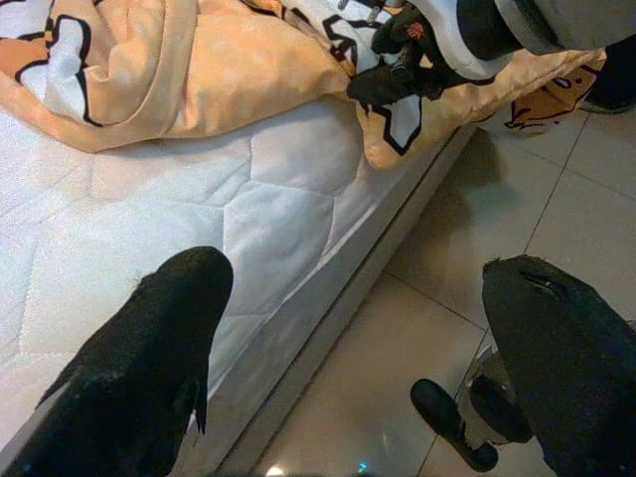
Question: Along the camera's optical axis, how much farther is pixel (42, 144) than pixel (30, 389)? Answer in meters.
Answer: 0.054

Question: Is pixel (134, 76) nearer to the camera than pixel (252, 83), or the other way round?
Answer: pixel (134, 76)

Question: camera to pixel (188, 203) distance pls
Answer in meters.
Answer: 0.298

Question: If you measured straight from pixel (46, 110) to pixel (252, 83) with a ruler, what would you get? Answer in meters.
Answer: 0.151

